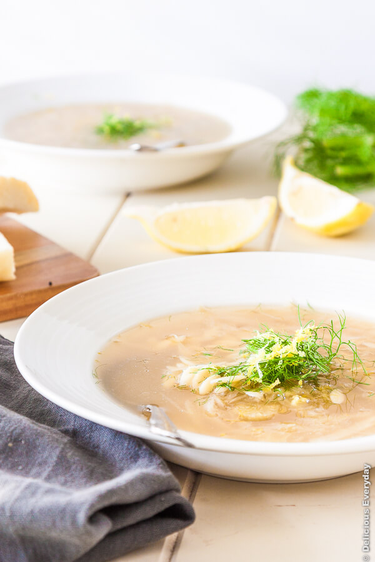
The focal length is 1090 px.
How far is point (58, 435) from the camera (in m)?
0.49
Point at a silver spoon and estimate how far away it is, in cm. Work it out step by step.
Position in the image: (155, 146)
Endpoints: (128, 148), (185, 143)
Size in the image = √((185 - 128)² + (148 - 143)²) = 57 px
Physical size ≈ 4.0 cm
Depth = focal length × physical size / size in the image = 1090 × 4.0 / 57 = 76.5 cm
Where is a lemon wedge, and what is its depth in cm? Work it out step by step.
Position in the image: (206, 223)
Endpoints: (126, 215), (270, 218)
Size in the image = √((270 - 126)² + (218 - 215)²) = 144 px
Physical size ≈ 9.0 cm
Depth = focal length × physical size / size in the image = 1090 × 9.0 / 144 = 68.1 cm
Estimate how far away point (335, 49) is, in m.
1.08
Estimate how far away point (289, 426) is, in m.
0.48
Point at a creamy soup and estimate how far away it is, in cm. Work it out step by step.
Position in the image: (94, 114)
Endpoints: (4, 129), (229, 125)
Size in the image = √((229 - 4)² + (129 - 125)²) = 225 px
Physical size ≈ 16.7 cm
Depth = focal length × physical size / size in the image = 1090 × 16.7 / 225 = 80.9 cm
